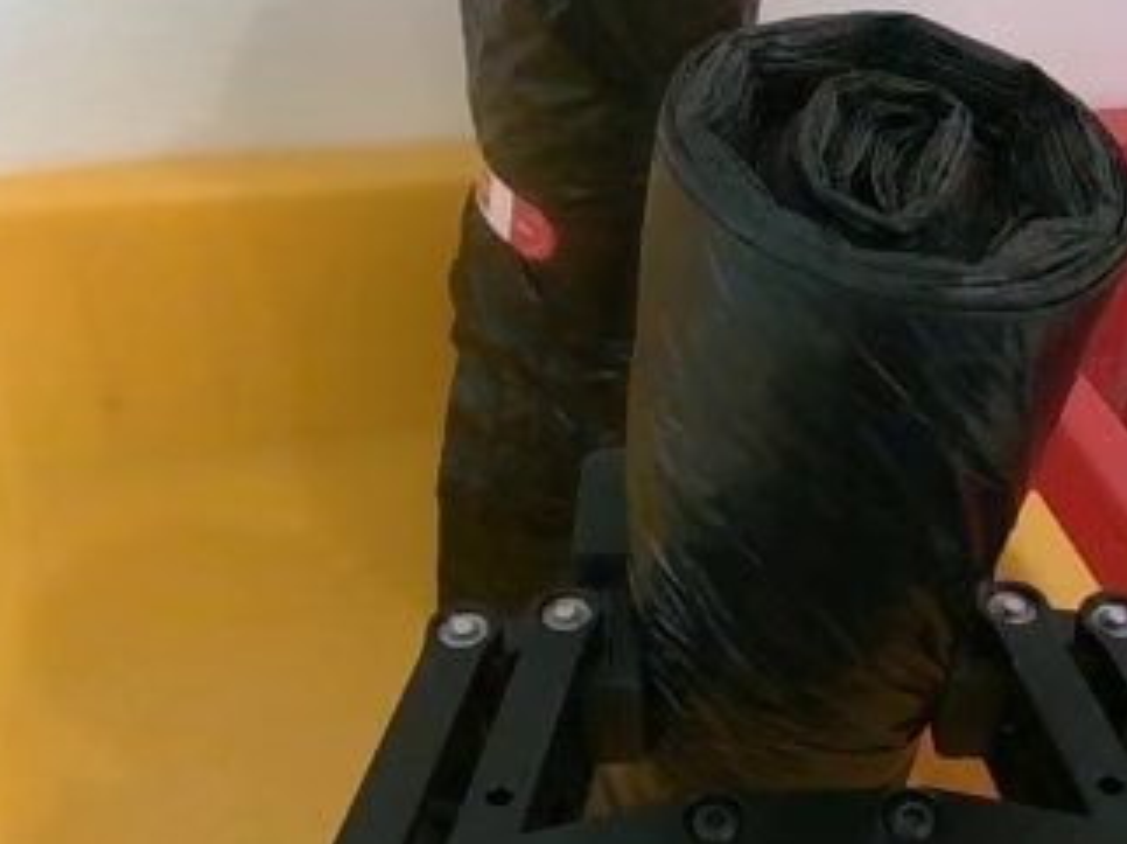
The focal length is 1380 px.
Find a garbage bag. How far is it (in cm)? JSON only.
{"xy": [841, 362], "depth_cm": 11.3}
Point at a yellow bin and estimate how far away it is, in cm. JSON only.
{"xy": [40, 569], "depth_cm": 27.4}
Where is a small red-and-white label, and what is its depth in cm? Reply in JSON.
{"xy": [509, 218], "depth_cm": 22.7}
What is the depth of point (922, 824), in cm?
11.4
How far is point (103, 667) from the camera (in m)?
0.260
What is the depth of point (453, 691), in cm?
14.1
